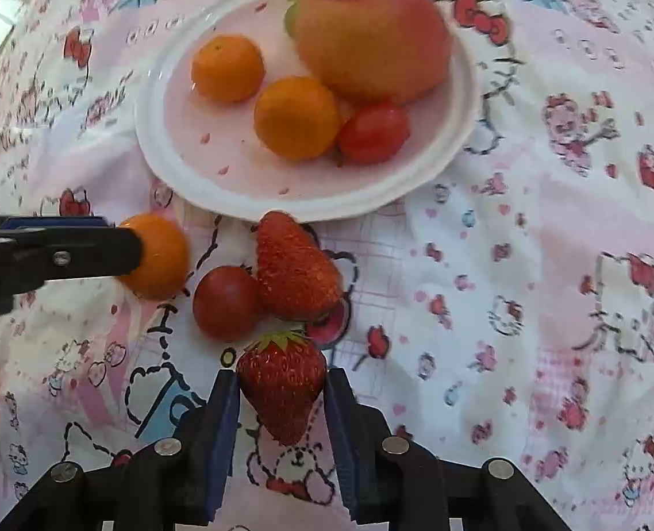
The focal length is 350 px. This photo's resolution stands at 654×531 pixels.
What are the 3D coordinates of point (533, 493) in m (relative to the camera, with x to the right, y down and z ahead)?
(0.048, 0.048, 0.057)

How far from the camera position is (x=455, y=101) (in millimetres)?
164

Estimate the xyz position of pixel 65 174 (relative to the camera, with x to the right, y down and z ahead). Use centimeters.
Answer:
(-16.9, -6.4, 18.3)

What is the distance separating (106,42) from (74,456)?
0.313m

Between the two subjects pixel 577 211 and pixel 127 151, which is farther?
pixel 127 151

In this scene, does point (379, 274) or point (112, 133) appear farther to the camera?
point (112, 133)

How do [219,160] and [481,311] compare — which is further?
[219,160]

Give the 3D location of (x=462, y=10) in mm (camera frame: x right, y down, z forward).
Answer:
(94, -166, 175)

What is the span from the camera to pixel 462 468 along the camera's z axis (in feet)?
0.236

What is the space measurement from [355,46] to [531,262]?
0.407 feet

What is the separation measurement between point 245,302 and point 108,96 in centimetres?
21.0

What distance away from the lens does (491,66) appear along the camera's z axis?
0.170 metres

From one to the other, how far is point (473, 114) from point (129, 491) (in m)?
0.195

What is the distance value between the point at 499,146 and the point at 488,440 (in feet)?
0.457

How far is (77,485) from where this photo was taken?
0.166 ft

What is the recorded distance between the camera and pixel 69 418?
0.452ft

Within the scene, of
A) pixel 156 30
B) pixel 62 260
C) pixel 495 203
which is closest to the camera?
pixel 62 260

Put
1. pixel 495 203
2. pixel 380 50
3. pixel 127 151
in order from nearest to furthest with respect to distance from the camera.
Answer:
pixel 380 50
pixel 495 203
pixel 127 151

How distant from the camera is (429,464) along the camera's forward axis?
0.069m

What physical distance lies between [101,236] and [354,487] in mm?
112

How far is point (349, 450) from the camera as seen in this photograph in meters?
0.076

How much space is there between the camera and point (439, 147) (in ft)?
0.514

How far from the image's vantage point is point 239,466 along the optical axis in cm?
13.7
